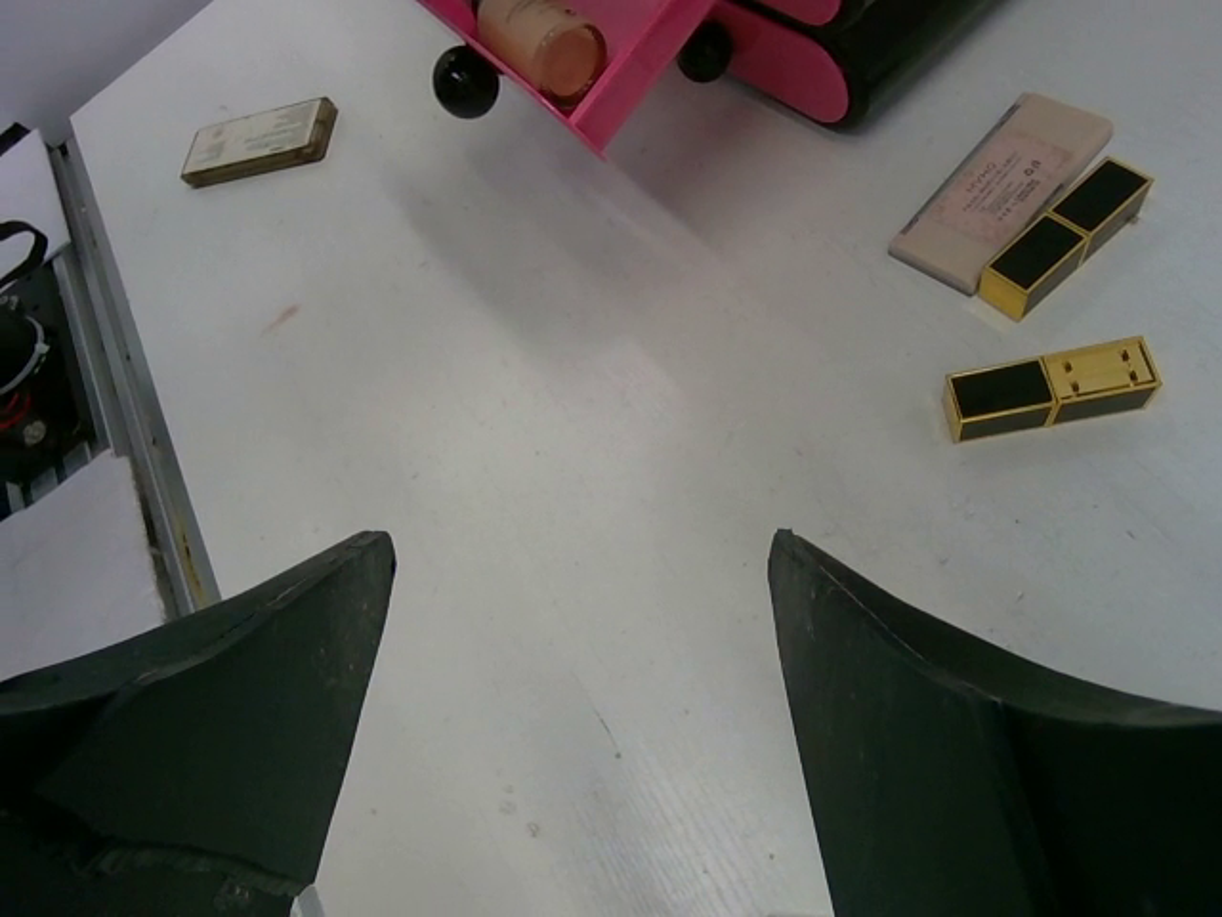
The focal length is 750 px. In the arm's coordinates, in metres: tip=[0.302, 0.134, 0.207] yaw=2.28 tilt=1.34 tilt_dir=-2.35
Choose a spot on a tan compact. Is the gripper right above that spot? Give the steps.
Tan compact: pixel (554, 46)
Where the gripper would land: (730, 693)
Offset right in the image ≈ -0.036 m
Offset up in the image ≈ 0.234 m
Image right, in the arm's axes = (cos(yaw), sin(yaw)) = (cos(2.28), sin(2.28)) = (-0.651, 0.759)
Image up, in the arm's axes = (-sin(yaw), cos(yaw)) = (-0.759, -0.651)
Move = offset right × image right + offset up × image up = -0.036 × (-0.651, 0.759) + 0.234 × (-0.759, -0.651) = (-0.154, -0.180) m
Target = tip + move = (0.302, 0.134) + (-0.154, -0.180) = (0.148, -0.046) m
Length of the move = √((-0.154)² + (-0.180)²) = 0.237 m
Lined up (within 0.02 m)? 0.237 ≥ 0.02, so no
